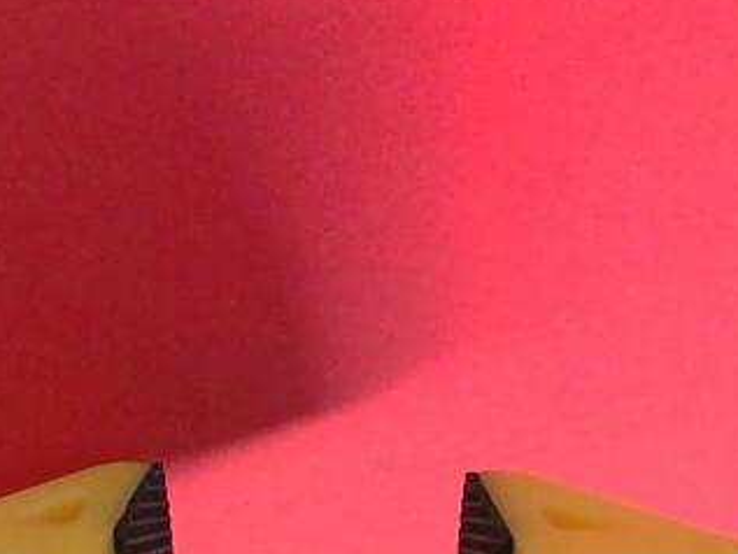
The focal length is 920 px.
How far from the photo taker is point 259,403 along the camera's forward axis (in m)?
0.102

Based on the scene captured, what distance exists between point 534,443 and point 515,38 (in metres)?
0.054

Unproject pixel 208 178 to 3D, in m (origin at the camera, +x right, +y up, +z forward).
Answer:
(-0.016, 0.010, 0.090)

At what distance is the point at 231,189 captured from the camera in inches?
3.61

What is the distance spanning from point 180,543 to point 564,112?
2.61 inches

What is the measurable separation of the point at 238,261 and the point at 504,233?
0.034m

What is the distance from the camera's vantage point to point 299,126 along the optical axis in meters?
0.093

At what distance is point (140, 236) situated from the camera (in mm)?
89

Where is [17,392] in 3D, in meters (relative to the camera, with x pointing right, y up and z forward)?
(-0.034, -0.011, 0.088)

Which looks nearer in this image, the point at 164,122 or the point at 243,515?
the point at 164,122

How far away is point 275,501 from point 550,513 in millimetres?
36

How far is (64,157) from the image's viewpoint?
83mm

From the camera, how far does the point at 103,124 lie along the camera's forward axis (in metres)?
0.083

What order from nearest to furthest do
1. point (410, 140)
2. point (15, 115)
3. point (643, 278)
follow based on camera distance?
1. point (15, 115)
2. point (410, 140)
3. point (643, 278)

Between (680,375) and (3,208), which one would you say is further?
(680,375)

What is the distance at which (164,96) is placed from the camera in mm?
85

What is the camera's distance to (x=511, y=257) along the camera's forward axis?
0.113m

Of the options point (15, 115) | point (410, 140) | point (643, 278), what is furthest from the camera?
point (643, 278)

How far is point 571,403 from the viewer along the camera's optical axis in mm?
127

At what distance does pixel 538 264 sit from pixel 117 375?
53 mm

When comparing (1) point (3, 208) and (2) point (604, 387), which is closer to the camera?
(1) point (3, 208)

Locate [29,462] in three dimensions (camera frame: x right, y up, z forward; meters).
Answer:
(-0.034, -0.018, 0.091)

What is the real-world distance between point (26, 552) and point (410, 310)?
51 millimetres
